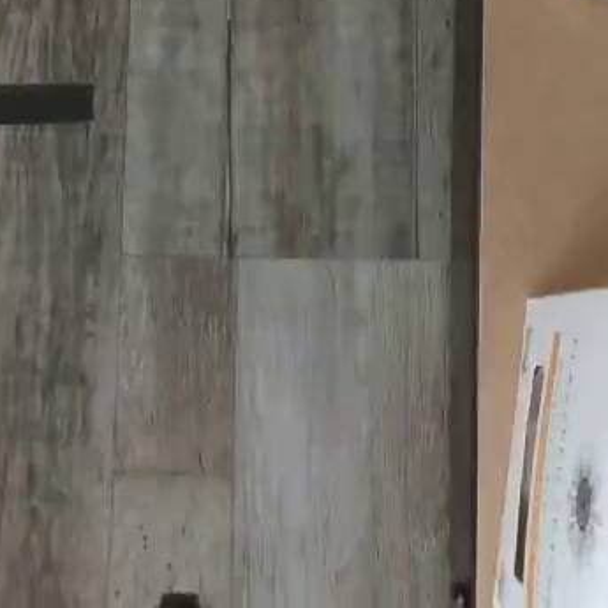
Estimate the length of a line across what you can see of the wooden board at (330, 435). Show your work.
Actual span ≈ 9.3 cm
Edges: (237, 435), (446, 435)
Span in the image = 446 − 237 = 209 px
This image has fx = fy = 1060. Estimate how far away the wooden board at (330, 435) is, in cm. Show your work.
Depth = focal length × actual span / span in the image = 1060 × 9.3 / 209 = 47.2 cm
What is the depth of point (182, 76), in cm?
49.2
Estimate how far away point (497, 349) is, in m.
0.403
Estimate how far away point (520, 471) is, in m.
0.368
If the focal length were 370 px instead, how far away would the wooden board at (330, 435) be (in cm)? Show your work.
Depth = focal length × actual span / span in the image = 370 × 9.3 / 209 = 16.5 cm
